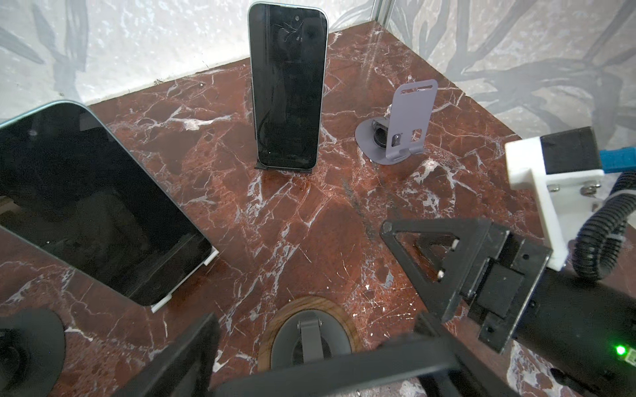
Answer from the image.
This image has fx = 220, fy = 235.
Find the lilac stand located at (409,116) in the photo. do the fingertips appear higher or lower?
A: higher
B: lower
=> B
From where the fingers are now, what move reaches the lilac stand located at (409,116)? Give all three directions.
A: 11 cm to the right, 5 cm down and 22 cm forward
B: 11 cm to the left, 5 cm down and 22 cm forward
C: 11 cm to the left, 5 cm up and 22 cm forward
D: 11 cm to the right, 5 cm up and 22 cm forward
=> D
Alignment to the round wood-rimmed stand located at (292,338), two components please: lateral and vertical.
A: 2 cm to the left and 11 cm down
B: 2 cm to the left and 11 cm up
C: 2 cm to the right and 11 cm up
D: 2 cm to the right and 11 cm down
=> A
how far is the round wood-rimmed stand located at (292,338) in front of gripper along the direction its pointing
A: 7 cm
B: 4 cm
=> A
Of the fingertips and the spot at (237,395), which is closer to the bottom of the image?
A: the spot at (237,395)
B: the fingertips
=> A
